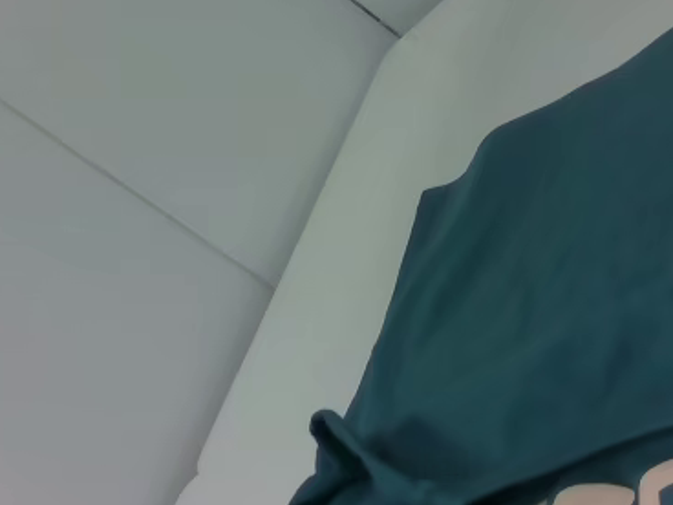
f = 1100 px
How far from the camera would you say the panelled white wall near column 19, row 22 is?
roughly 107.6 cm

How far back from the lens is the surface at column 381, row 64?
roughly 130.1 cm

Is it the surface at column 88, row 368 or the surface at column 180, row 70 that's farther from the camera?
the surface at column 180, row 70

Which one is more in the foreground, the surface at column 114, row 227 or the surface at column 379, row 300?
the surface at column 379, row 300

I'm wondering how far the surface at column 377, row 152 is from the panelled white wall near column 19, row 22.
roughly 38.0 cm

